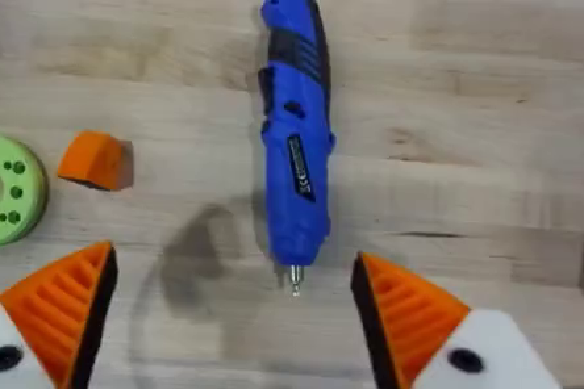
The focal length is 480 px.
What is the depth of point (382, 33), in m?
0.39
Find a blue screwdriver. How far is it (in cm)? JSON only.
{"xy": [299, 138], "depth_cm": 34.8}
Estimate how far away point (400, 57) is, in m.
0.39
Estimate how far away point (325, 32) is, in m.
0.39
